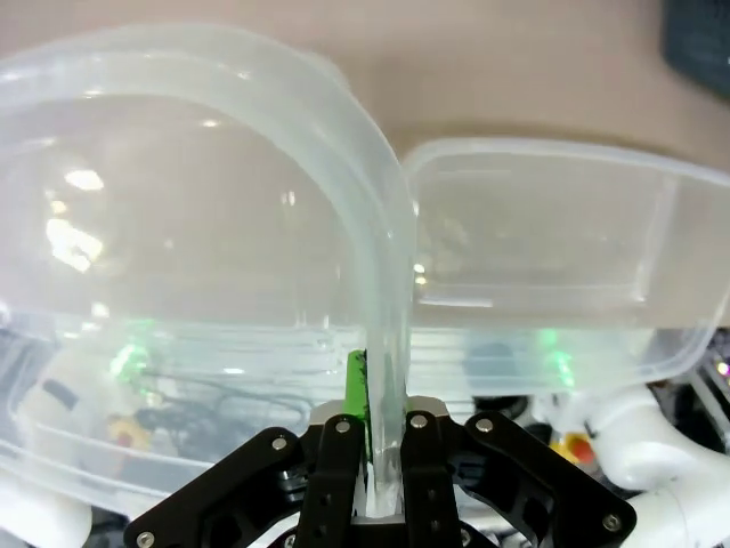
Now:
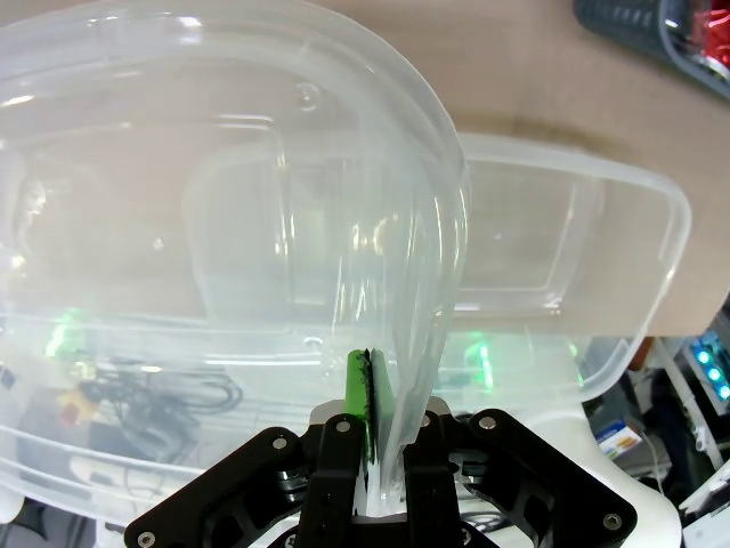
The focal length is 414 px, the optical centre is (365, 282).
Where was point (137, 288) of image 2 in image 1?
[271, 290]
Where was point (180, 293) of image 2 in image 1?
[320, 295]
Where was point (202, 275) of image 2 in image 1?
[348, 275]
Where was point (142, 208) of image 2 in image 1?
[295, 206]
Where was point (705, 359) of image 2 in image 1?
[726, 370]
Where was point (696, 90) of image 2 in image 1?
out of view
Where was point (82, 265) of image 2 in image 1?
[207, 267]
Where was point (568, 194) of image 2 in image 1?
[651, 201]
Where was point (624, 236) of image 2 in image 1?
[690, 236]
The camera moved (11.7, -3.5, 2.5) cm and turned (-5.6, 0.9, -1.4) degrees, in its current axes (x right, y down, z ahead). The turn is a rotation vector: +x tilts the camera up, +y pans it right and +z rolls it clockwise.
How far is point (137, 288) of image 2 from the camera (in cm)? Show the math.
In image 1: (271, 290)
Lens distortion: too large to triangulate
Estimated depth ≈ 33.6 cm
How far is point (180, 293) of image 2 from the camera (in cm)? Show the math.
In image 1: (320, 295)
Lens distortion: too large to triangulate
Estimated depth ≈ 34.0 cm
